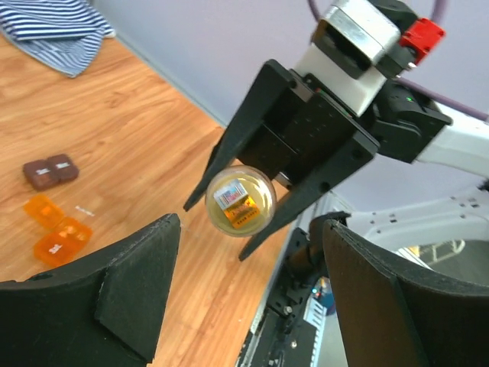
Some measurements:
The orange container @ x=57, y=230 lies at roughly 36.1 cm from the camera.
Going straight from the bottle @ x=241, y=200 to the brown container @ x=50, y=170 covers 34.7 cm.
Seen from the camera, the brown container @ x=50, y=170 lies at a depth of 39.8 cm.
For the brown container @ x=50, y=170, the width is 4.0 cm.
